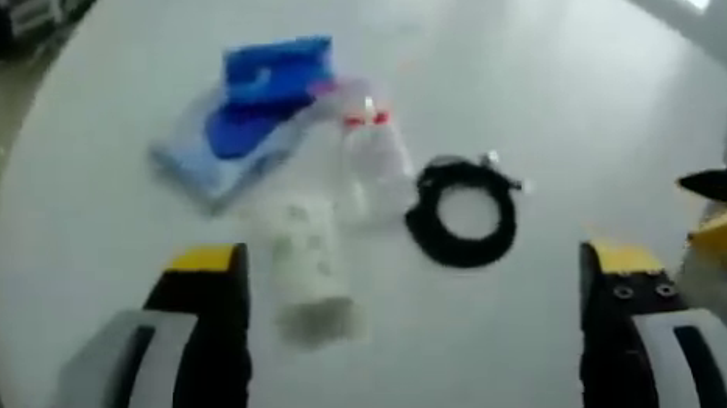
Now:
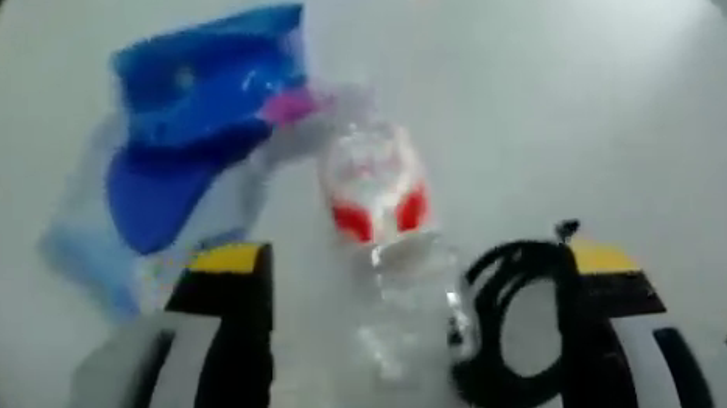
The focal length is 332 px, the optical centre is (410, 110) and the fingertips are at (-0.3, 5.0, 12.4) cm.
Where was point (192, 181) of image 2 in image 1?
[260, 125]
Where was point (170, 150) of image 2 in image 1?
[251, 105]
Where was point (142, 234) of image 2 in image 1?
[228, 149]
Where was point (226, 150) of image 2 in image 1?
[284, 109]
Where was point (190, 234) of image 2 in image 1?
[258, 152]
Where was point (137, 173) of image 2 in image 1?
[226, 119]
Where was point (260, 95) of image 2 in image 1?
[307, 81]
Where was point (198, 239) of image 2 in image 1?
[262, 154]
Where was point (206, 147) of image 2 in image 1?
[272, 106]
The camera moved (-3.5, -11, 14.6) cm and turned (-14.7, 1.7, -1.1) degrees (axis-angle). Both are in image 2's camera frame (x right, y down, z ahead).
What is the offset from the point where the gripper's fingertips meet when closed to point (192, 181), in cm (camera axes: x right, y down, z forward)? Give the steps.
Same point in image 1: (260, 125)
Lens distortion: too large to triangulate
Estimated depth: about 15.9 cm
Right of the camera: about -12.7 cm
Down from the camera: about 4.1 cm
From the fingertips = (right, down, depth) - fingertips = (-12.7, 4.1, 15.9) - (-0.3, 5.0, 12.4) = (-12.4, -0.9, 3.5) cm
Between the fingers? no
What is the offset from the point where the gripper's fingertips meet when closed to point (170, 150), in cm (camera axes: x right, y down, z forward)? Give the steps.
Same point in image 1: (251, 105)
Lens distortion: too large to triangulate
Estimated depth: about 15.2 cm
Right of the camera: about -13.7 cm
Down from the camera: about 2.2 cm
From the fingertips = (right, down, depth) - fingertips = (-13.7, 2.2, 15.2) - (-0.3, 5.0, 12.4) = (-13.4, -2.8, 2.8) cm
Between the fingers? no
